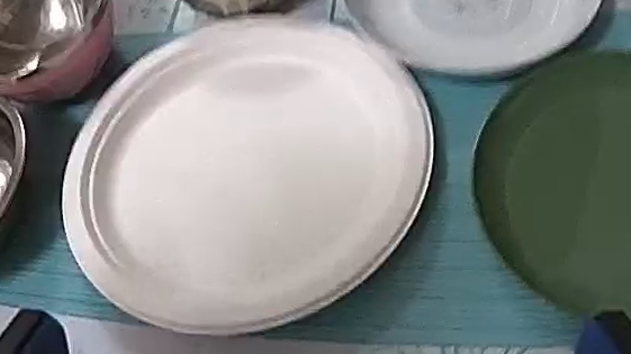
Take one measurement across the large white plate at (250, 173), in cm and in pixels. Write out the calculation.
Actual span ~ 22.8 cm
Edge pixels: (77, 263), (417, 86)
Apparent span = sqrt((417 - 77)**2 + (263 - 86)**2) = 383 px
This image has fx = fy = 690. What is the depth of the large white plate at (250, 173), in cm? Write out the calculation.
Distance = focal length * actual span / apparent span = 690 * 22.8 / 383 = 41.1 cm
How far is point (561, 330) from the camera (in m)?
0.321
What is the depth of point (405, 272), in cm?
36.0
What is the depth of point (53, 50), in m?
0.494
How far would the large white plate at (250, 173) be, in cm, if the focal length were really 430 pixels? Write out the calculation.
Distance = focal length * actual span / apparent span = 430 * 22.8 / 383 = 25.6 cm
